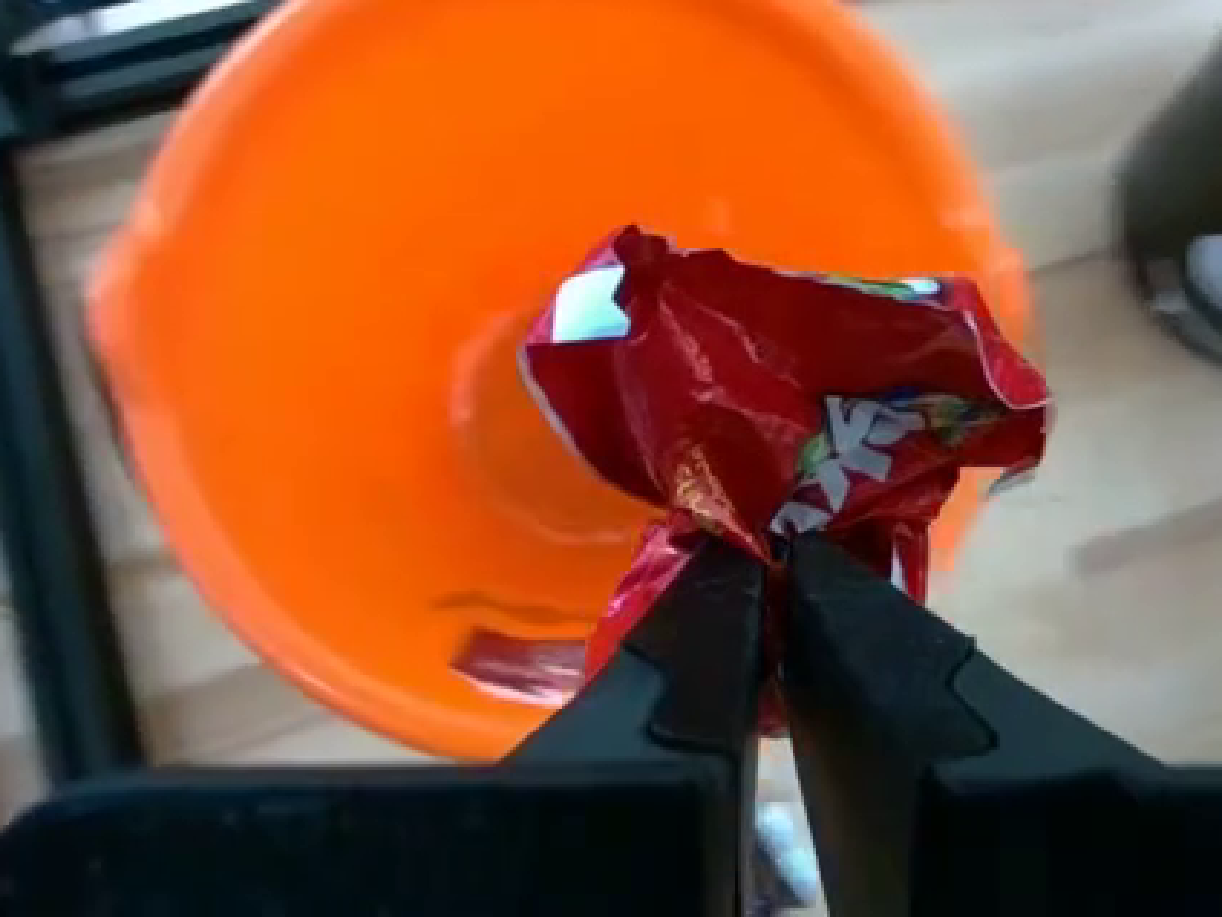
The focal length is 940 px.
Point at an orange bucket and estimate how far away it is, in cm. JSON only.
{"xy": [306, 312], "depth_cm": 21.3}
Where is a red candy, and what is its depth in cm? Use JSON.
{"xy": [794, 413], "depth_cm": 10.5}
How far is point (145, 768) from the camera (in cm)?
28.1
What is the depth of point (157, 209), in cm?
17.3
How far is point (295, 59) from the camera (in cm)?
18.3
